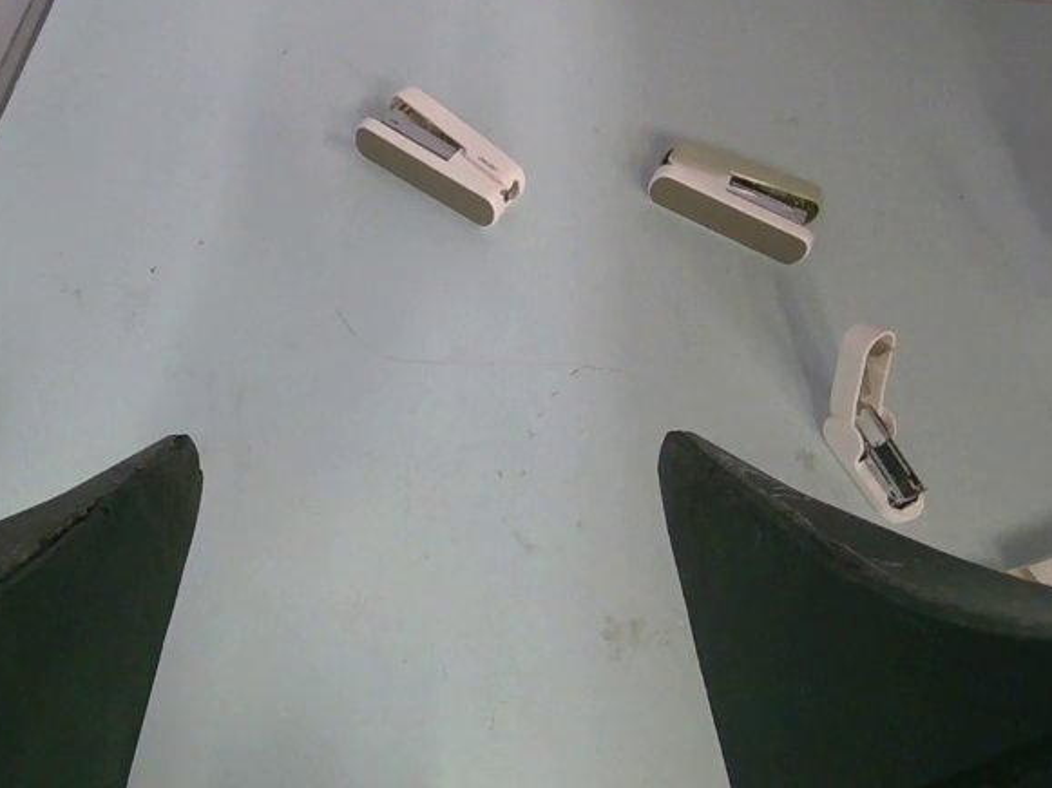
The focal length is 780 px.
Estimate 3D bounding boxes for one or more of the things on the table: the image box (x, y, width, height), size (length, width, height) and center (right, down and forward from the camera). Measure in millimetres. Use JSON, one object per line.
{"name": "beige stapler", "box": [648, 143, 174, 121], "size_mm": [100, 52, 27], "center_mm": [131, -121, 504]}
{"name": "beige stapler", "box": [357, 89, 168, 137], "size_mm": [100, 51, 28], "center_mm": [-51, -141, 473]}

